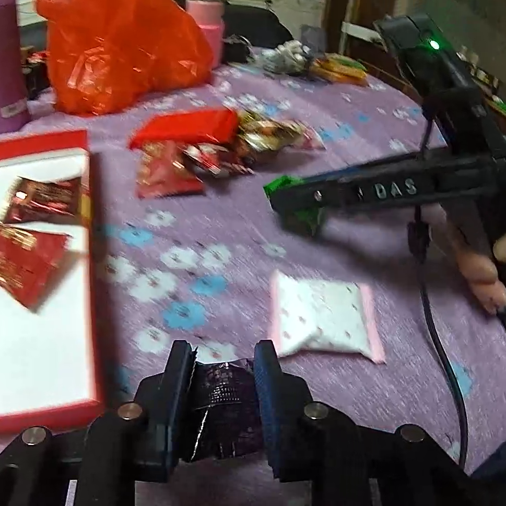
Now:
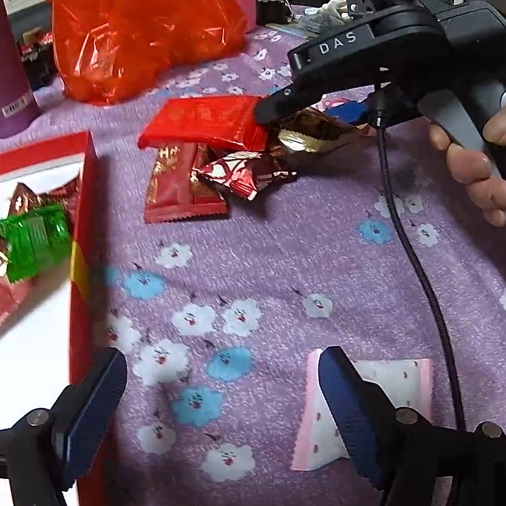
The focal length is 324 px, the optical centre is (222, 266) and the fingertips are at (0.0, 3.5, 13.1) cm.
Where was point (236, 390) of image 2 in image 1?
[216, 303]
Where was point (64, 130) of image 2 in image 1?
[63, 128]
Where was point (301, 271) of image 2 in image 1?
[259, 230]
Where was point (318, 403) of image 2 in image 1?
[282, 303]
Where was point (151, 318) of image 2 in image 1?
[143, 257]
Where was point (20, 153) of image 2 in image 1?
[25, 142]
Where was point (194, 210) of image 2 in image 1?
[177, 188]
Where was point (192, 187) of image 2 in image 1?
[177, 172]
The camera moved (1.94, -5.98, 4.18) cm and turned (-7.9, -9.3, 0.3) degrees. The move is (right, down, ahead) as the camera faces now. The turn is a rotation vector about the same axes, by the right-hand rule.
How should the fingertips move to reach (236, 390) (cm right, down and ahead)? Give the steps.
In image 1: (216, 303)
Lens distortion: small
Without the rotation = (216, 303) rotated by (7.9, 9.3, -0.3) degrees = (269, 258)
Parallax in y = 258 − 390 = -132 px
Pixels from centre = 258 − 266 = -8 px
Depth = (focal length × move down − pixels from centre × move ahead) ÷ parallax = (324 × (-5.98) − (-8) × 4.18) ÷ (-132) = (-1937.52 − (-33.44)) ÷ (-132) = -1904.08 ÷ (-132) = 14.4 cm
Right of the camera ≈ 0.7 cm
Down from the camera ≈ 5.9 cm
From the fingertips = (right, down, depth) − fingertips = (0.7, 5.9, 14.4) − (0.0, 3.5, 13.1) = (0.7, 2.4, 1.3) cm
Between the fingers? no
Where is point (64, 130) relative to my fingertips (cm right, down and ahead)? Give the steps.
In image 1: (63, 128)
Lens distortion: too large to triangulate
Depth ≈ 26.6 cm
Right of the camera ≈ -15.3 cm
Down from the camera ≈ -13.1 cm
From the fingertips = (right, down, depth) − fingertips = (-15.3, -13.1, 26.6) − (0.0, 3.5, 13.1) = (-15.3, -16.6, 13.5) cm
Between the fingers? no
